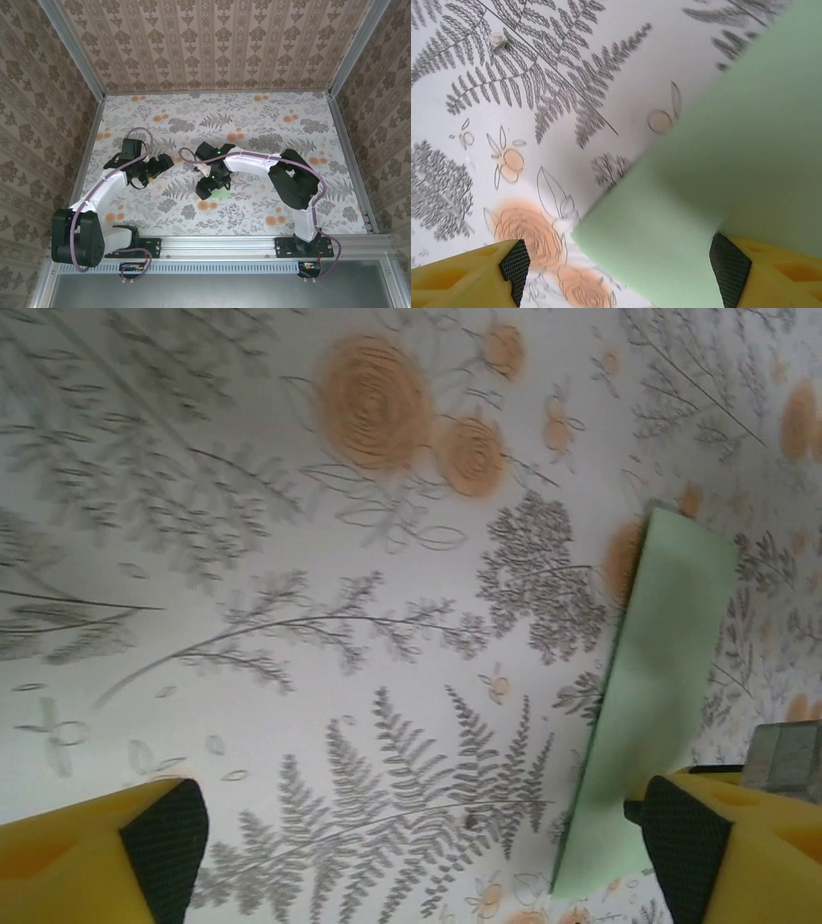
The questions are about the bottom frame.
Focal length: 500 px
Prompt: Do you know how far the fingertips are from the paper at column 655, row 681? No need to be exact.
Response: approx. 21 centimetres

